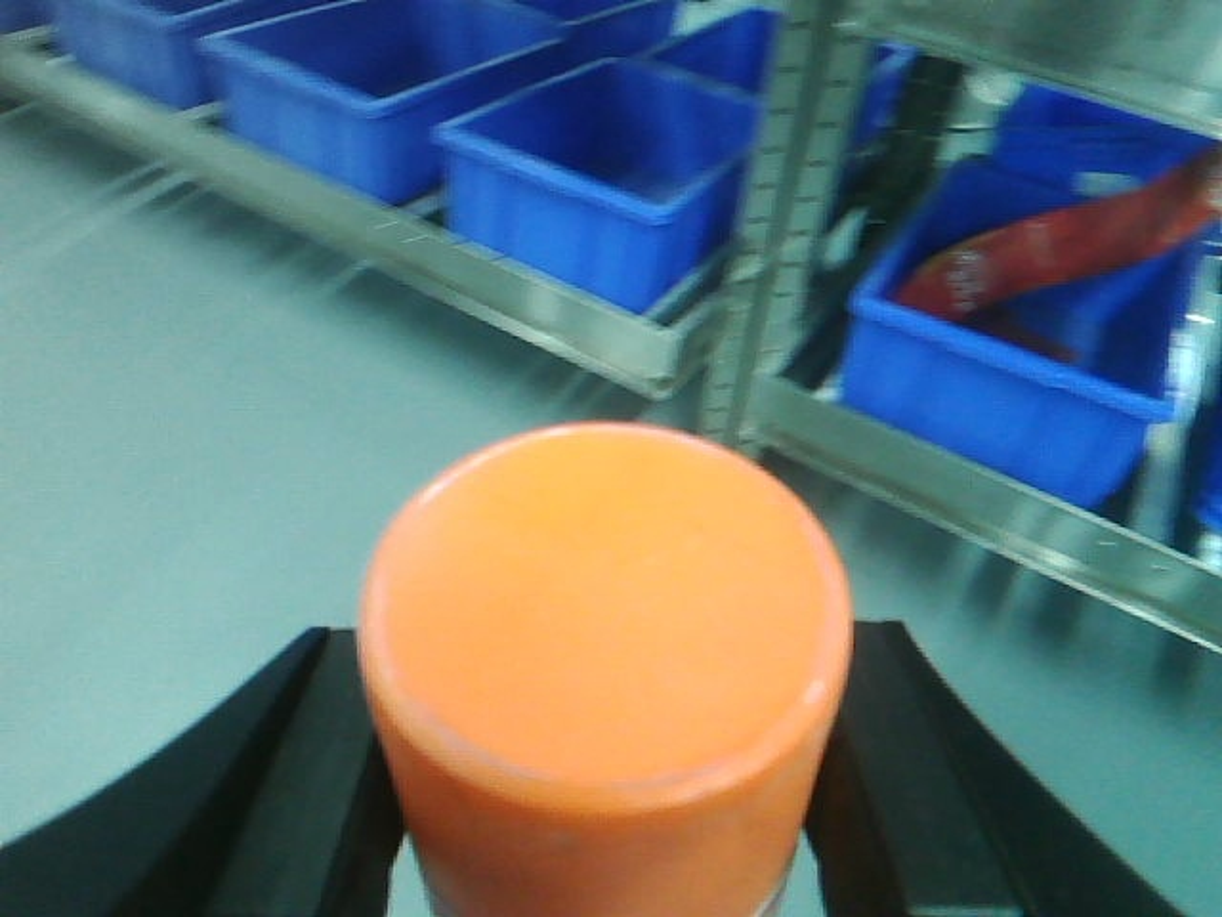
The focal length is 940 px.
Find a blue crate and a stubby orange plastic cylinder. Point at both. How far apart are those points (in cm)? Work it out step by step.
Blue crate: at (625, 148), depth ≈ 170.9 cm
Stubby orange plastic cylinder: at (608, 619), depth ≈ 9.8 cm
Gap across the image ≈ 51.1 cm
Depth gap = 170.9 - 9.8 = 161.1 cm
Total distance = √(gap across the image² + depth gap²) = √(51.1² + 161.1²) = 169.0 cm
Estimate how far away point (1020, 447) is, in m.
1.149
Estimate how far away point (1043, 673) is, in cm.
129.5
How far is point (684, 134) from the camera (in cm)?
163.2
